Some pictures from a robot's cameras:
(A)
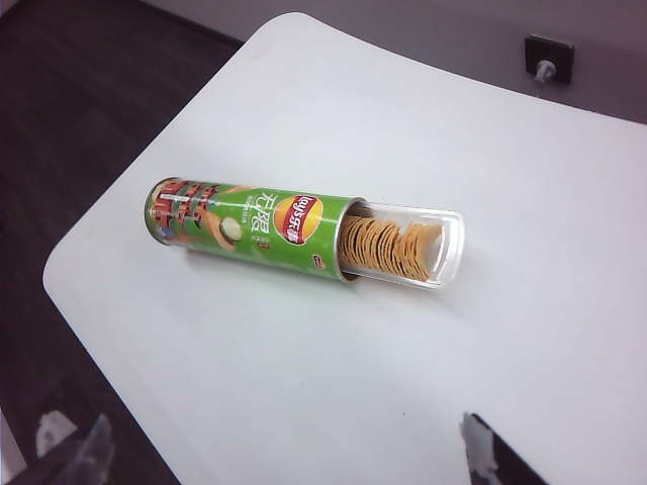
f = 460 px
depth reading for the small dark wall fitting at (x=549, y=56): 0.84 m
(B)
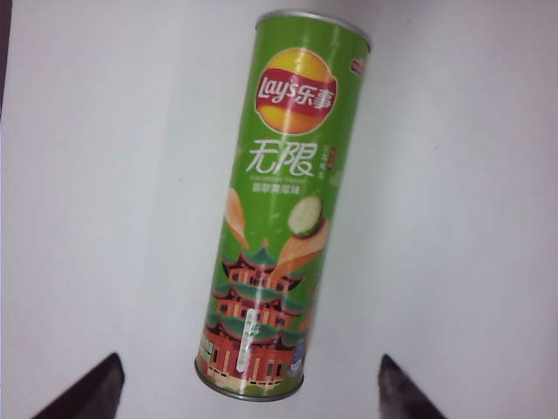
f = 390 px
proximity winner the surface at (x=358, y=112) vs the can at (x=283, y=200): the can at (x=283, y=200)
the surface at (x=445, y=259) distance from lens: 0.26 m
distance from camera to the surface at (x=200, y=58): 0.29 m
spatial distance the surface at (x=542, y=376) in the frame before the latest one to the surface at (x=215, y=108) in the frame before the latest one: 0.48 m
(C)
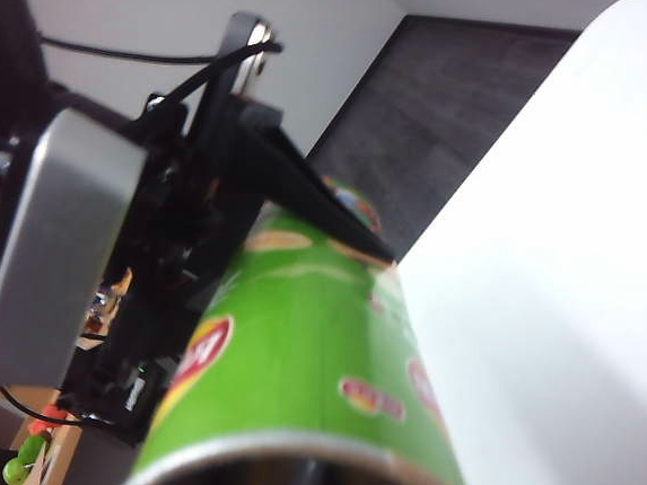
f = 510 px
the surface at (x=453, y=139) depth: 2.07 m
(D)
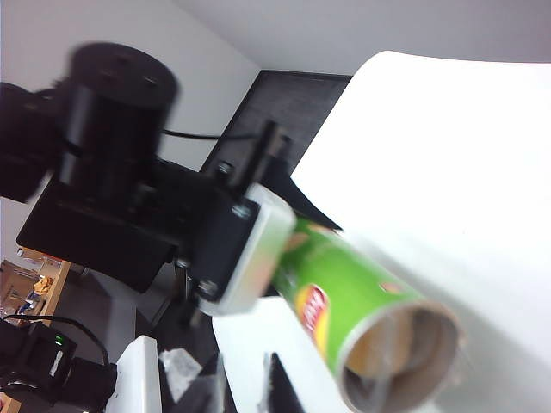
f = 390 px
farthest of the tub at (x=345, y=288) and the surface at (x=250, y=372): the surface at (x=250, y=372)
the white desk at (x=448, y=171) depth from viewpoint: 0.35 m
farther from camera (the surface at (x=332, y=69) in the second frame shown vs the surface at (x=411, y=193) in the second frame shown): the surface at (x=411, y=193) in the second frame shown
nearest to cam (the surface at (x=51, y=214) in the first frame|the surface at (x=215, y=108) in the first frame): the surface at (x=215, y=108) in the first frame
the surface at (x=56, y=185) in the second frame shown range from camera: 0.31 m
